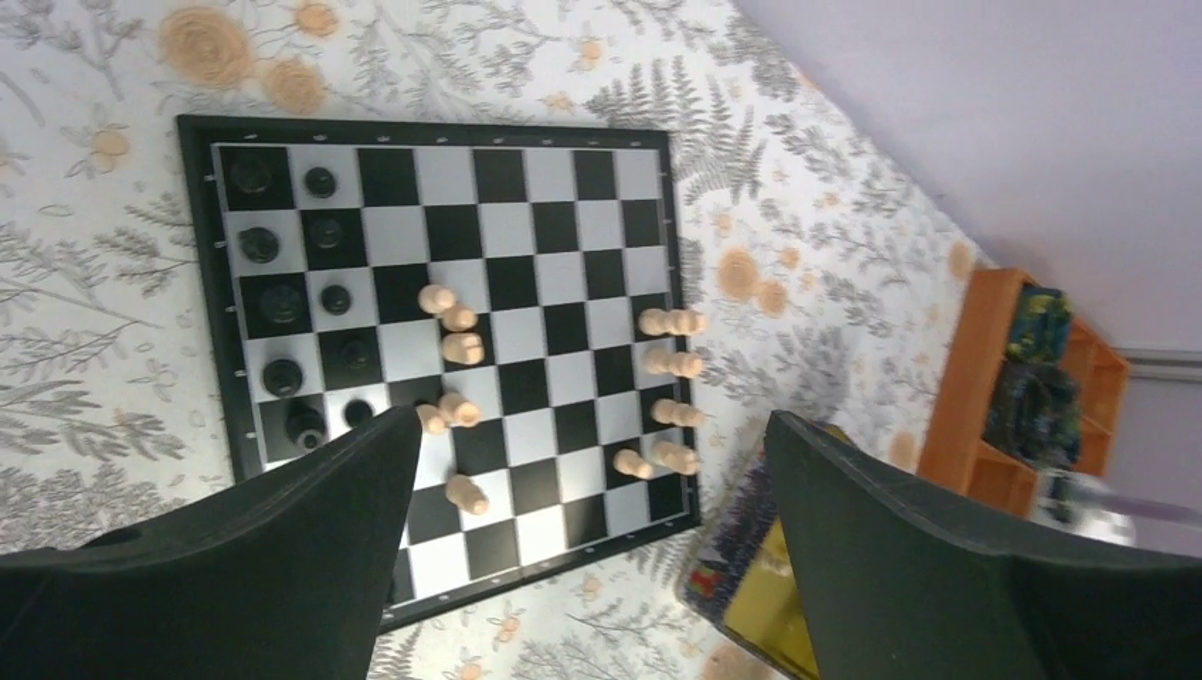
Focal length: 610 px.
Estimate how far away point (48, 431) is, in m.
0.277
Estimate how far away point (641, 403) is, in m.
0.413
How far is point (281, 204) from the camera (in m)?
0.304
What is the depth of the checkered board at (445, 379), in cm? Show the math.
True span ≈ 27.8 cm
Edges: (422, 123), (466, 603)
Span in the image = √((466 - 422)² + (603 - 123)²) = 482 px
Depth = focal length · true span / span in the image = 610 · 27.8 / 482 = 35.2 cm
